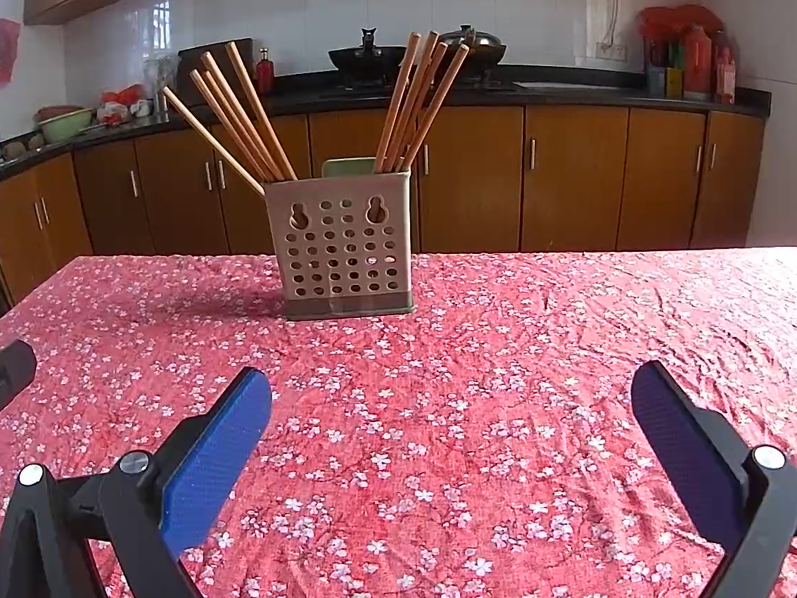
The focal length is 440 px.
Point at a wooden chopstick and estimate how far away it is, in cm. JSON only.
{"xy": [275, 146], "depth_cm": 33.3}
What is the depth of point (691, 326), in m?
0.397
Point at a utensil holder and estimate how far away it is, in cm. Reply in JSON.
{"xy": [341, 232], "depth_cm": 38.5}
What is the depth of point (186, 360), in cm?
33.9
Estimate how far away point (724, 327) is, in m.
0.389
